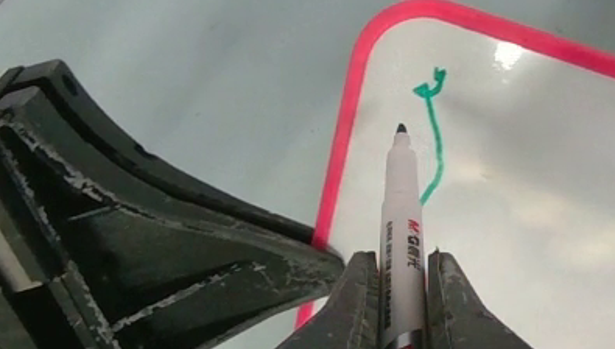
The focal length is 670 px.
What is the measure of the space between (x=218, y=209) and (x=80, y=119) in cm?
5.3

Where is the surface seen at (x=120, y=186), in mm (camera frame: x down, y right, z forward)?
(4, -56, 217)

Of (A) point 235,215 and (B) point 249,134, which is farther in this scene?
(B) point 249,134

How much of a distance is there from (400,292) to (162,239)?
0.405 ft

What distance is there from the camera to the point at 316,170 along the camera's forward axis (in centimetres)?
45.4

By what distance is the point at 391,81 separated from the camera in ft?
0.72

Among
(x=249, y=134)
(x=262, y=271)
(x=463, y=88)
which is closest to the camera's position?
(x=463, y=88)

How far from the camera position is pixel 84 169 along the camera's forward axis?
21.2 centimetres

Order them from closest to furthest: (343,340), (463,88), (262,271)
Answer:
1. (343,340)
2. (463,88)
3. (262,271)

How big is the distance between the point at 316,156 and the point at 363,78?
23.6 centimetres

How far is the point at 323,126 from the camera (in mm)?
466

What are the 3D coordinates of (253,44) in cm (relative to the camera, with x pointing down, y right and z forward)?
(-9.5, -3.8, 50.5)

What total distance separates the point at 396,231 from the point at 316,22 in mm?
383

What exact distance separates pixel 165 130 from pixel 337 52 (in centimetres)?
13.3

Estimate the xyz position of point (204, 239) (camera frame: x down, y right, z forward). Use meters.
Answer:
(0.021, -0.032, 0.222)

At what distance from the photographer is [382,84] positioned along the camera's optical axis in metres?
0.22

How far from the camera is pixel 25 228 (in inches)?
8.05

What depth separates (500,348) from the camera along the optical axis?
0.284ft

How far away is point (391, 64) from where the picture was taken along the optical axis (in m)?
0.22

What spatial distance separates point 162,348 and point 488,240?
11.5cm

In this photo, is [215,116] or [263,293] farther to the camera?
[215,116]

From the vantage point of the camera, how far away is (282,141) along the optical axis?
46.8cm

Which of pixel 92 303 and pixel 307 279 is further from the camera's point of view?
pixel 307 279
